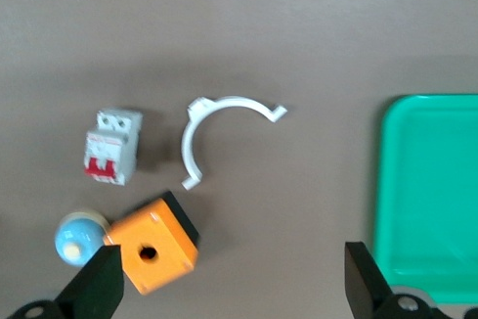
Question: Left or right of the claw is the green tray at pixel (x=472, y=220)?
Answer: right

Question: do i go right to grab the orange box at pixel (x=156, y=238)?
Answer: No.

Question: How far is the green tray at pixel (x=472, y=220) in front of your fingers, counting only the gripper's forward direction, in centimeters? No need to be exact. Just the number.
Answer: 30

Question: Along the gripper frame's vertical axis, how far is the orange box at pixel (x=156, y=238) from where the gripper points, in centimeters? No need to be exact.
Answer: down 11

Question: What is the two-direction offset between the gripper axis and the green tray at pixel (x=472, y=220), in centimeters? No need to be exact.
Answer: right 28; down 11

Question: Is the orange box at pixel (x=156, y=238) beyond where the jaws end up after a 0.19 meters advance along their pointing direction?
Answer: Yes.

